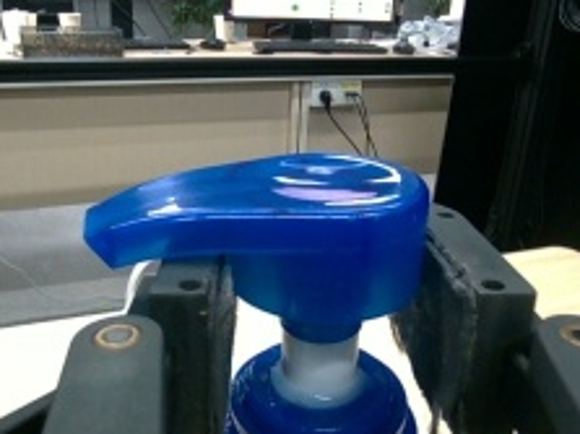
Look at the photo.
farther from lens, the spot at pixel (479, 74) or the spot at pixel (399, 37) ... spot at pixel (399, 37)
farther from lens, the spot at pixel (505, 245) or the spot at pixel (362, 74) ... spot at pixel (505, 245)
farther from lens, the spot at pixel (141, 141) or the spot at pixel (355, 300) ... spot at pixel (141, 141)
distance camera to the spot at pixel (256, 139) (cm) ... 174
